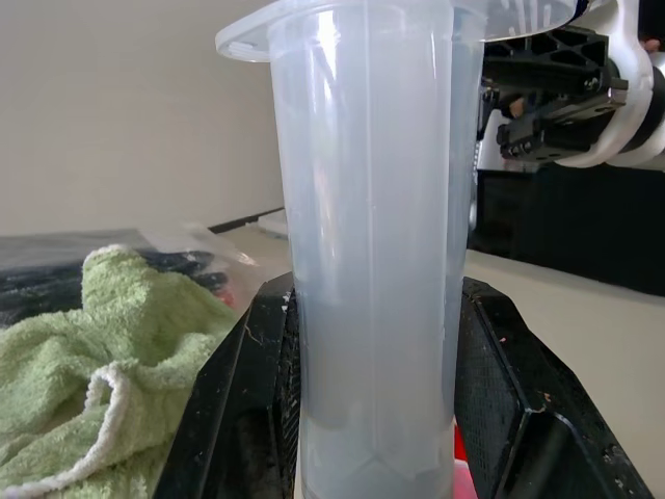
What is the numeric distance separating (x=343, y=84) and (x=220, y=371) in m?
0.049

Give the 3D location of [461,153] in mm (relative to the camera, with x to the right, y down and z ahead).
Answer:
(22, -17, 69)

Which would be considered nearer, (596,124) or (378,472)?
(378,472)

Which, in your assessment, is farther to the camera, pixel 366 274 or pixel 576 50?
pixel 576 50

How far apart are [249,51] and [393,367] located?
6.7cm

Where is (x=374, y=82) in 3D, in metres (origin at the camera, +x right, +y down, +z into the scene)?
(0.007, -0.026, 0.064)

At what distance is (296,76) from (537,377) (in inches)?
2.42

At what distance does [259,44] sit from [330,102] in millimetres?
23

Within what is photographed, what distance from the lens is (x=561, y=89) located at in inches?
5.92

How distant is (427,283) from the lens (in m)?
0.071

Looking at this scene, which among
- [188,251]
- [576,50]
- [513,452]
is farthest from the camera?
[188,251]

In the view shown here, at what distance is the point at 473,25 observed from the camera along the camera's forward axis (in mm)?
64

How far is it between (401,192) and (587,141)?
0.155 m

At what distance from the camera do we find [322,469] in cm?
8.7

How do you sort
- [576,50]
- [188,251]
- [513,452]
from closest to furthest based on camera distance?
[513,452] → [576,50] → [188,251]

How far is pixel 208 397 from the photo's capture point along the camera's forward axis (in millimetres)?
61

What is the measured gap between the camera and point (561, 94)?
0.159 metres

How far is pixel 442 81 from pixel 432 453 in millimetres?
70

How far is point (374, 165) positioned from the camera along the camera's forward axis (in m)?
0.066

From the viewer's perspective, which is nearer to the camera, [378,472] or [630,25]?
[378,472]

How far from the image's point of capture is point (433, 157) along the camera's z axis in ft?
0.219

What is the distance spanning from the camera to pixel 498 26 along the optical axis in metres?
0.072

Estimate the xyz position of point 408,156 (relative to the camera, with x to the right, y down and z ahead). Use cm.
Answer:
(1.2, -1.5, 6.6)
